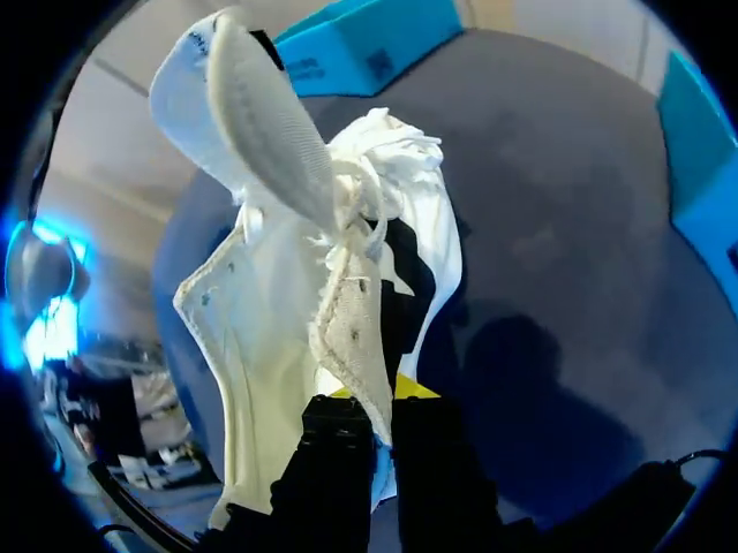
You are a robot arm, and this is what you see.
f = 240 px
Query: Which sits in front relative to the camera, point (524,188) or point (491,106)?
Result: Point (524,188)
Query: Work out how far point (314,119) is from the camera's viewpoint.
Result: 31.7 centimeters
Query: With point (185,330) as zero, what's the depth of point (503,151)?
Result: -14.6 centimeters
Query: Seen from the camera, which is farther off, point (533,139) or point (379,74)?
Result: Point (379,74)
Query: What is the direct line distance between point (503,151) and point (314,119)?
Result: 29.7 centimeters
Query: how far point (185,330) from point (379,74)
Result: 54.0 centimeters
